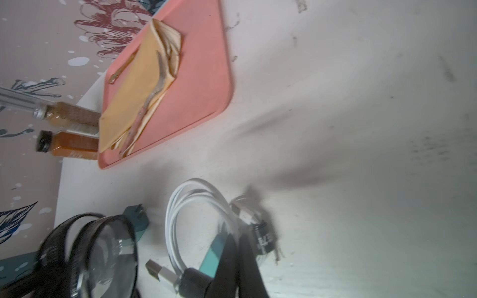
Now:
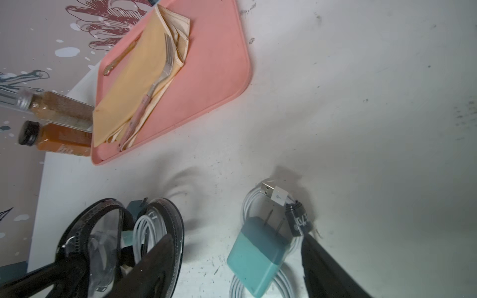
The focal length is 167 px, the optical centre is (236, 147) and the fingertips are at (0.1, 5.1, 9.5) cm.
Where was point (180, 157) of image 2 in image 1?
[170, 167]
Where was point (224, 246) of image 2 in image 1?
[203, 254]
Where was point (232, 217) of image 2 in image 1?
[210, 229]
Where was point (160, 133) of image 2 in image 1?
[154, 144]
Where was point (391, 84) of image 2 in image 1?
[355, 112]
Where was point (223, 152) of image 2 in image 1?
[205, 167]
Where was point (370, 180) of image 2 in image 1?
[328, 207]
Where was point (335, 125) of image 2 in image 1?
[302, 149]
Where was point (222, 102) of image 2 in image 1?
[206, 118]
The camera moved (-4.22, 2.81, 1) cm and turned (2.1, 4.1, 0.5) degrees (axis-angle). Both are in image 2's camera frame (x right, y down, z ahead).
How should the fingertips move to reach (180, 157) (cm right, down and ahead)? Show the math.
Same point in image 1: (170, 167)
Lens distortion: small
Corrected for the turn = (170, 167) rotated by (-2.1, -4.1, -0.5) degrees = (156, 175)
Disparity in x = 156 - 180 = -24 px
Pixels from centre = 156 - 236 = -80 px
Depth = (focal length * move right - pixels from centre * move ahead) / disparity = (167 * (-4.22) - (-80) * 1) / (-24) = (-704.74 - (-80)) / (-24) = -624.74 / (-24) = 26.0 cm
Right of the camera ~ -8.7 cm
Down from the camera ~ 1.4 cm
Offset = (right, down, depth) - fingertips = (-8.7, 1.4, 26.0) - (0.1, 5.1, 9.5) = (-8.8, -3.7, 16.5) cm
If I closed now, would that point be between the fingertips? no
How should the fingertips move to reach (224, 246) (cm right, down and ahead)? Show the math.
Same point in image 1: (203, 254)
Lens distortion: small
Corrected for the turn = (203, 254) rotated by (-2.1, -4.1, -0.5) degrees = (190, 265)
Disparity in x = 190 - 224 = -34 px
Pixels from centre = 190 - 236 = -46 px
Depth = (focal length * move right - pixels from centre * move ahead) / disparity = (167 * (-4.22) - (-46) * 1) / (-34) = (-704.74 - (-46)) / (-34) = -658.74 / (-34) = 19.4 cm
Right of the camera ~ -1.4 cm
Down from the camera ~ 10.7 cm
Offset = (right, down, depth) - fingertips = (-1.4, 10.7, 19.4) - (0.1, 5.1, 9.5) = (-1.5, 5.6, 9.9) cm
If I closed now, would that point be between the fingertips? no
